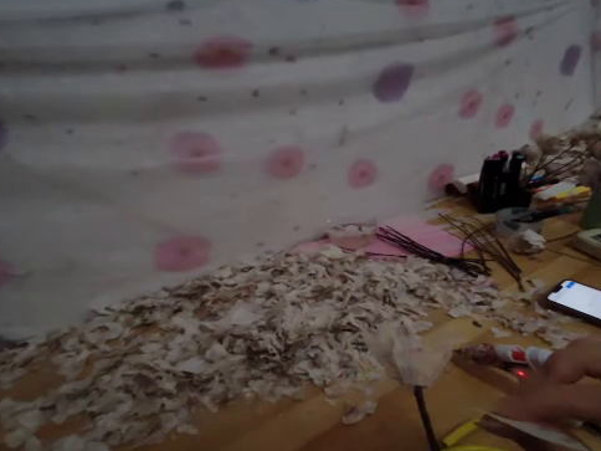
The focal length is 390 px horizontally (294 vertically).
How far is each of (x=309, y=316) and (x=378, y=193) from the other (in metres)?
0.43

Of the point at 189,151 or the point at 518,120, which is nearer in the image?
the point at 189,151

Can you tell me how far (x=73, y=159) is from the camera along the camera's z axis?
520 millimetres

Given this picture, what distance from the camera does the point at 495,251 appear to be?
0.65 metres

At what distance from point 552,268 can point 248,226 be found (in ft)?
1.67

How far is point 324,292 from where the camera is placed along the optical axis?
585 mm

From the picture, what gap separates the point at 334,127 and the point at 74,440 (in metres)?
0.66

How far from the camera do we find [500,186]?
0.78 m

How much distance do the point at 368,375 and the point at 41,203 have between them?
1.578 feet

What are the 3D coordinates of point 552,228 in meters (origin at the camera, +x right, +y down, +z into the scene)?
(0.499, 0.007, 0.721)

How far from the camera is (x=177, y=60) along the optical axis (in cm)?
52.4

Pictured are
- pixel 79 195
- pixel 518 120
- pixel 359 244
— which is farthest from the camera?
pixel 518 120

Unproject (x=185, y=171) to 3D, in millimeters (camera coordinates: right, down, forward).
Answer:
(-159, -99, 594)

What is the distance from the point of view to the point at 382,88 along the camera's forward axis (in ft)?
2.32

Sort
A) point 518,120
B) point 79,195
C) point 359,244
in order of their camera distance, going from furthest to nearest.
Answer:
point 518,120 > point 359,244 > point 79,195

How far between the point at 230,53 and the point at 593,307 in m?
0.64

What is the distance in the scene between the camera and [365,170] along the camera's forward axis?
0.78 metres

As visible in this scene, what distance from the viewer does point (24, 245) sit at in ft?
1.75

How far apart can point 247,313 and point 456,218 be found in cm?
51.6

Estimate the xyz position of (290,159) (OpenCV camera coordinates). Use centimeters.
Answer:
(-1.2, -14.2, 67.0)

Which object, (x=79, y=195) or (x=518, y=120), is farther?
(x=518, y=120)

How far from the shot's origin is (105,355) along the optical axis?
537 mm
